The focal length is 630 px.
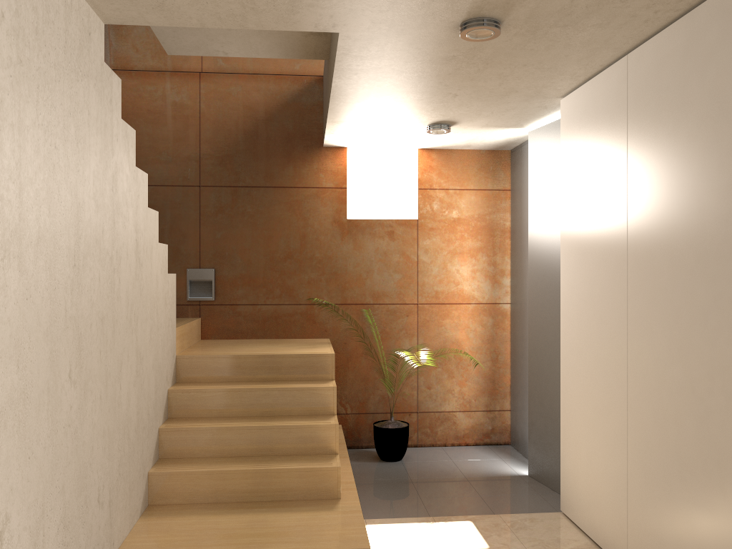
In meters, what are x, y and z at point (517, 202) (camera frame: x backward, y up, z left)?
(-5.24, 0.59, -1.26)

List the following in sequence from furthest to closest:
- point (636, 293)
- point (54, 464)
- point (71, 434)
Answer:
point (636, 293) > point (71, 434) > point (54, 464)

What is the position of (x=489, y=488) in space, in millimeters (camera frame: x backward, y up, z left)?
(-4328, -1462, -842)

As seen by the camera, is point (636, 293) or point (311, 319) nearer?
point (636, 293)

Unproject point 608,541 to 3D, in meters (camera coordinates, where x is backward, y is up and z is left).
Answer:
(-3.21, -1.35, -1.23)

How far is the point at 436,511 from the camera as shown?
12.8ft

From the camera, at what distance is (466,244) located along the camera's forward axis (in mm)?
5396

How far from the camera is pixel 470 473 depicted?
466 centimetres

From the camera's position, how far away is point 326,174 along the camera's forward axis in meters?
5.28

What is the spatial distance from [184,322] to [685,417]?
342cm

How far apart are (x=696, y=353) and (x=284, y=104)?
12.5 feet

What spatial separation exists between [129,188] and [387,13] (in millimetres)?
1485

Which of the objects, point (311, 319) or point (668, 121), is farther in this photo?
point (311, 319)

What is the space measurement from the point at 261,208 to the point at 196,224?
1.80ft

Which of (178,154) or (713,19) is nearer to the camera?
(713,19)

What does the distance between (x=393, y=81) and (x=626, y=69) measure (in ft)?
3.92

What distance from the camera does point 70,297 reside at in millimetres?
2309

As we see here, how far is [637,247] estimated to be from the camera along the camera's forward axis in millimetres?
2928

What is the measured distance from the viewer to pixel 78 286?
7.84ft

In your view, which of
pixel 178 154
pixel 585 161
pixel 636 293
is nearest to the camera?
pixel 636 293

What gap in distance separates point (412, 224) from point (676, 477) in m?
3.14

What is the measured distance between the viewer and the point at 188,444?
3.71 m

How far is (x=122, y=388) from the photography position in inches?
117
